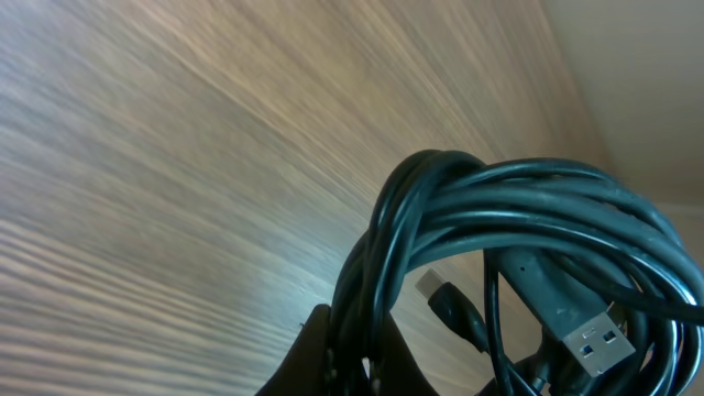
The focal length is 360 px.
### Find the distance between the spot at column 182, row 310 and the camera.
Along the camera's viewing axis, the spot at column 182, row 310 is 22.9 cm out.

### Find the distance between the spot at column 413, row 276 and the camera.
Along the camera's viewing axis, the spot at column 413, row 276 is 37.1 cm out.

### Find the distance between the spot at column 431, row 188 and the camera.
Along the camera's viewing axis, the spot at column 431, row 188 is 9.4 cm out.

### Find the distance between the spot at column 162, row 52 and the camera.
Along the camera's viewing axis, the spot at column 162, row 52 is 20.9 cm out.

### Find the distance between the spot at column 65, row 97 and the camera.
Along the camera's viewing axis, the spot at column 65, row 97 is 18.3 cm out.

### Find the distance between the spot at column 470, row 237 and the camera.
Along the camera's viewing axis, the spot at column 470, row 237 is 9.8 cm out.

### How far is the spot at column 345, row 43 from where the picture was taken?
The camera sees the spot at column 345, row 43 at a depth of 29.1 cm.

